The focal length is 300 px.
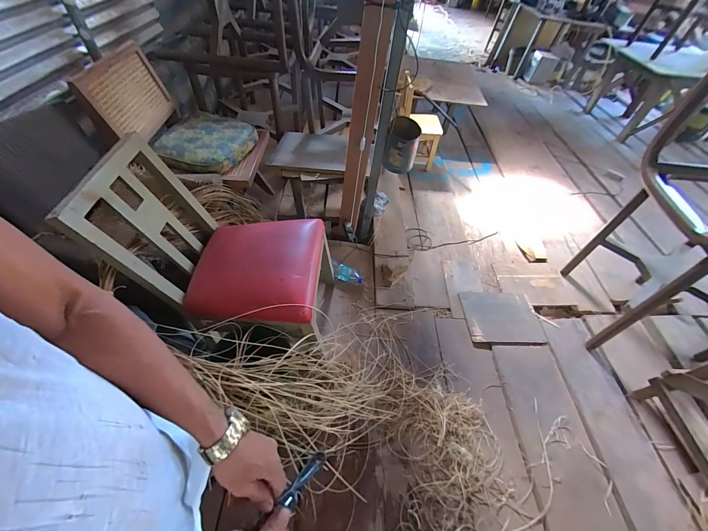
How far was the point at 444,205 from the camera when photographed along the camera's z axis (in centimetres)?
203.2

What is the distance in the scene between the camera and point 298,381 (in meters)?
0.984

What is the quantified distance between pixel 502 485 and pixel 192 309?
4.216 feet

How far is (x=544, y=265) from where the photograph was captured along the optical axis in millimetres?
1781

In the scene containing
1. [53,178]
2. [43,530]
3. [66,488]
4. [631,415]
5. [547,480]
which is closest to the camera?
[43,530]

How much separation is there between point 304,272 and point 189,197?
0.550 meters

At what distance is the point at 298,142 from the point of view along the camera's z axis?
5.745 ft

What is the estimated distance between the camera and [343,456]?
1095 mm

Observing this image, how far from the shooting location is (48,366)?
0.245 m

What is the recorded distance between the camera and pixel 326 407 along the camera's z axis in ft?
3.323

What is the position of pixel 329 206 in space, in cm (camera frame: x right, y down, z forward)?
(-15.8, -38.0, 194.0)

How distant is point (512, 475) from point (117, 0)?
2846 millimetres

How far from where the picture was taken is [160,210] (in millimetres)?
1040

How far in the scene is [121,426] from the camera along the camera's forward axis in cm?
28.4

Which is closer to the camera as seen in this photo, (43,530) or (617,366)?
(43,530)

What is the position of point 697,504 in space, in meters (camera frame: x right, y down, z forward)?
(1.248, 0.869, 1.088)

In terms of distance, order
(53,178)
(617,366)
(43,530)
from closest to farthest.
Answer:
(43,530) → (53,178) → (617,366)

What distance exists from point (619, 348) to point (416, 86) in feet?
6.843

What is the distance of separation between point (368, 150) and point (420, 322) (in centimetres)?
97.4

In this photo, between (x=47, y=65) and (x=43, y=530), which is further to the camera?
(x=47, y=65)

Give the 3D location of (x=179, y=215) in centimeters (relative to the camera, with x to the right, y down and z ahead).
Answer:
(-66.4, -19.1, 113.9)

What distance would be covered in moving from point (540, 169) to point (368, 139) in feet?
5.160

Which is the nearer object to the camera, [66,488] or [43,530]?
[43,530]
